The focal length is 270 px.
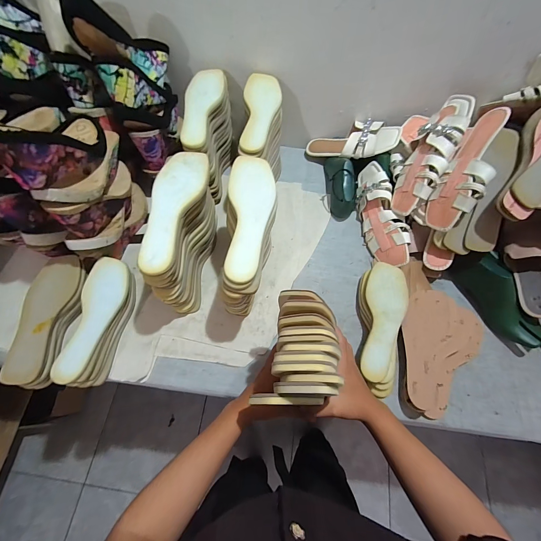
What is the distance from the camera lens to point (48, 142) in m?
0.372

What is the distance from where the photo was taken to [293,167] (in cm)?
77.2

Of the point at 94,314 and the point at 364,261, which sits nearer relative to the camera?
the point at 94,314

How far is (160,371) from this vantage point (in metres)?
0.530

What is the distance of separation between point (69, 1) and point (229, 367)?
0.650 m

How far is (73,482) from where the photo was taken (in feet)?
3.431

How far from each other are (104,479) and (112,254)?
40.08 inches

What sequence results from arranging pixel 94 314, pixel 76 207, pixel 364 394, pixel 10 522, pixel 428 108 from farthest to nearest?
pixel 10 522 → pixel 428 108 → pixel 94 314 → pixel 76 207 → pixel 364 394

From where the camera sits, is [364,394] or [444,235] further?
[444,235]

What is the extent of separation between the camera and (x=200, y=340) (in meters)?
0.562

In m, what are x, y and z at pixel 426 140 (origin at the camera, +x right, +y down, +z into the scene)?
(0.330, -0.275, 0.569)

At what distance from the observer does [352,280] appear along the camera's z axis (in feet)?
2.094

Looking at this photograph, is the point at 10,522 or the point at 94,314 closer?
the point at 94,314

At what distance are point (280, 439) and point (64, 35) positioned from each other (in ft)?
4.461

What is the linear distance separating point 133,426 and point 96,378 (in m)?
0.830

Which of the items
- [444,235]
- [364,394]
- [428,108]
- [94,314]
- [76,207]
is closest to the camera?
[364,394]

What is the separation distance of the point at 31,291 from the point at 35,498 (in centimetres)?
104.2

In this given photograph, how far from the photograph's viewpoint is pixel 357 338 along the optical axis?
1.902ft

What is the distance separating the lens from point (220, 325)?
579mm

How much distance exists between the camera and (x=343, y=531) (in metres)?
0.251

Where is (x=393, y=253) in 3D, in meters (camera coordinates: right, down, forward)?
(0.280, -0.039, 0.613)

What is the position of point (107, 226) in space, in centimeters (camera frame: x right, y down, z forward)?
(-34.1, -9.3, 56.1)

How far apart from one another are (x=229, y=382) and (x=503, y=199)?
607mm
